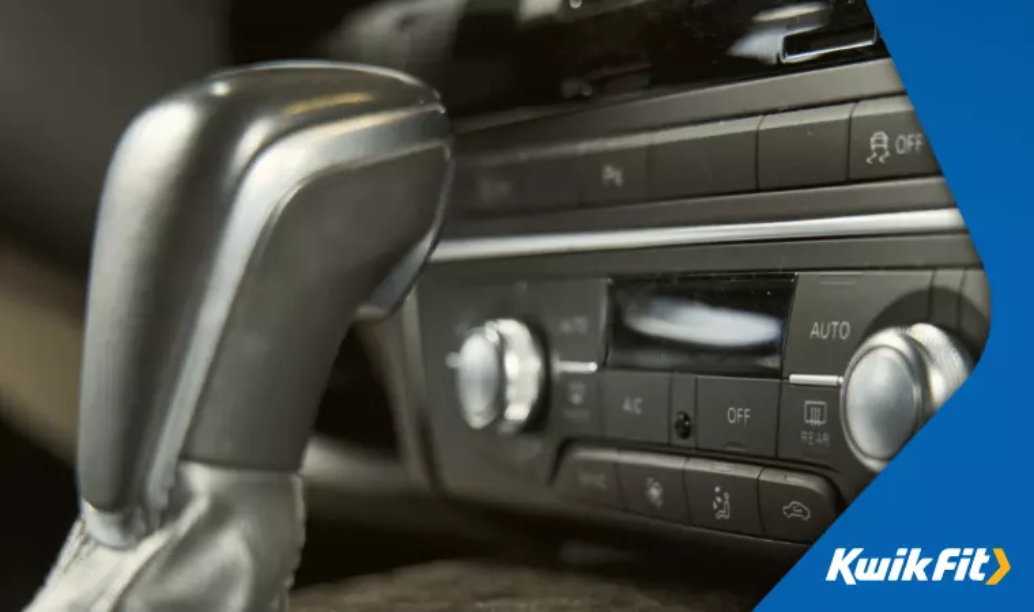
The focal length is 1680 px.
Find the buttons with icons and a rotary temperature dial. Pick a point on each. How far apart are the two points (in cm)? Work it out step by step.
Buttons with icons: at (701, 493), depth ≈ 47.5 cm
Rotary temperature dial: at (898, 388), depth ≈ 40.6 cm
Difference across the image ≈ 5.2 cm
Depth difference = 47.5 - 40.6 = 6.9 cm
Total distance = √(difference across the image² + depth difference²) = √(5.2² + 6.9²) = 8.6 cm
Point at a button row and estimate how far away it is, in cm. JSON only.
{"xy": [708, 158], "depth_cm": 46.6}
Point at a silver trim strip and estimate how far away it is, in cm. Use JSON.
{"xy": [705, 233], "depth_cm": 46.6}
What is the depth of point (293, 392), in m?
0.477
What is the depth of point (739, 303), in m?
0.461
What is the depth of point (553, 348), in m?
0.514
